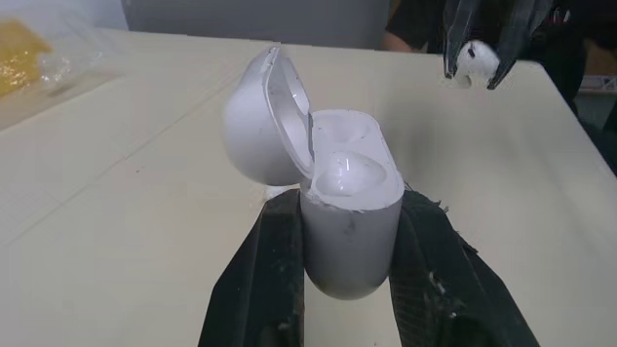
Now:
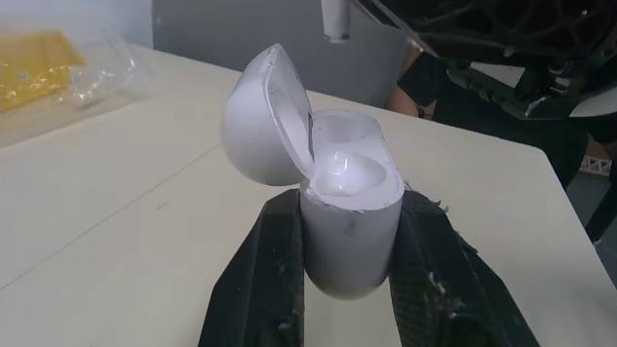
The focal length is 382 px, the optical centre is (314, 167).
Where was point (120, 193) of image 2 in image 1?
[97, 168]
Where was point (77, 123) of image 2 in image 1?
[49, 109]
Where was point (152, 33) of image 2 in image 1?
[121, 14]
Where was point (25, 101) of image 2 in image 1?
out of view
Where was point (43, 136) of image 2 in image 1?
[15, 127]
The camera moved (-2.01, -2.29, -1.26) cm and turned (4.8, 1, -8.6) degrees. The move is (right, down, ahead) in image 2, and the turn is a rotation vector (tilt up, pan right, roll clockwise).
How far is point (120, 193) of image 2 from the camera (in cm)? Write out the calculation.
Same point in image 1: (97, 168)
Lens distortion: small
Without the rotation = (97, 168) rotated by (-4.8, -1, 8.6) degrees = (88, 167)
Disparity in x = 88 − 120 = -32 px
Pixels from centre = 88 − 314 = -226 px
Depth = (focal length × move right − pixels from centre × move ahead) ÷ disparity = (382 × (-2.01) − (-226) × (-1.26)) ÷ (-32) = (-767.82 − 284.76) ÷ (-32) = -1052.58 ÷ (-32) = 32.9 cm
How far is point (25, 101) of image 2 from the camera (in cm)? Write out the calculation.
Same point in image 1: out of view, so can't triangulate
Depth by eye ≈ 41.5 cm
